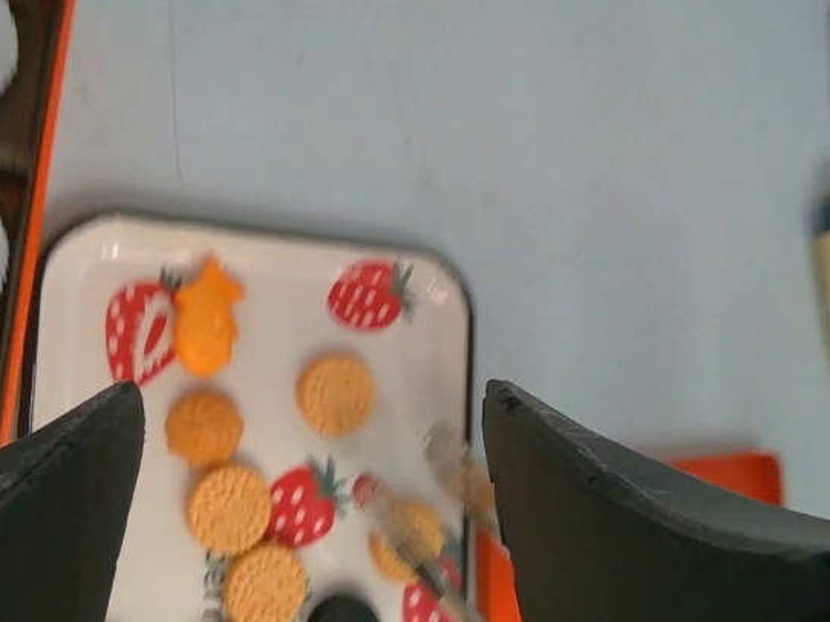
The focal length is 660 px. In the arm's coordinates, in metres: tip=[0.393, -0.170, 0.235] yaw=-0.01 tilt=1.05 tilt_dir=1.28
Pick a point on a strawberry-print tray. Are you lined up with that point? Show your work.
Strawberry-print tray: pixel (371, 301)
Where the gripper would land if lowered vertically: (135, 390)
Offset right in the picture: about 0.141 m
Offset up in the picture: about 0.054 m
Picture right, in the arm's axes = (cos(yaw), sin(yaw)) = (cos(-0.01), sin(-0.01)) = (1.000, -0.010)
Picture up, in the arm's axes = (-sin(yaw), cos(yaw)) = (0.010, 1.000)
Move = offset right * picture right + offset up * picture up = 0.141 * (1.000, -0.010) + 0.054 * (0.010, 1.000) = (0.142, 0.053) m
Goal = tip + move = (0.393, -0.170) + (0.142, 0.053) = (0.535, -0.117) m
Distance to move = sqrt(0.142^2 + 0.053^2) = 0.152 m
Lined up (within 0.02 m)? 0.152 >= 0.02, so no
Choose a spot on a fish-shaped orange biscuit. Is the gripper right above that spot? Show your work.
Fish-shaped orange biscuit: pixel (204, 334)
Where the gripper would land if lowered vertically: (135, 390)
Offset right in the picture: about 0.032 m
Offset up in the picture: about 0.029 m
Picture right, in the arm's axes = (cos(yaw), sin(yaw)) = (cos(-0.01), sin(-0.01)) = (1.000, -0.010)
Picture up, in the arm's axes = (-sin(yaw), cos(yaw)) = (0.010, 1.000)
Move = offset right * picture right + offset up * picture up = 0.032 * (1.000, -0.010) + 0.029 * (0.010, 1.000) = (0.032, 0.029) m
Goal = tip + move = (0.393, -0.170) + (0.032, 0.029) = (0.425, -0.141) m
Distance to move = sqrt(0.032^2 + 0.029^2) = 0.043 m
Lined up (within 0.02 m)? 0.043 >= 0.02, so no
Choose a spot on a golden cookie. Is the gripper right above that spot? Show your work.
Golden cookie: pixel (268, 572)
Where the gripper would land if lowered vertically: (135, 390)
Offset right in the picture: about 0.072 m
Offset up in the picture: about -0.099 m
Picture right, in the arm's axes = (cos(yaw), sin(yaw)) = (cos(-0.01), sin(-0.01)) = (1.000, -0.010)
Picture up, in the arm's axes = (-sin(yaw), cos(yaw)) = (0.010, 1.000)
Move = offset right * picture right + offset up * picture up = 0.072 * (1.000, -0.010) + (-0.099) * (0.010, 1.000) = (0.071, -0.100) m
Goal = tip + move = (0.393, -0.170) + (0.071, -0.100) = (0.464, -0.270) m
Distance to move = sqrt(0.071^2 + (-0.100)^2) = 0.123 m
Lined up (within 0.02 m)? 0.123 >= 0.02, so no
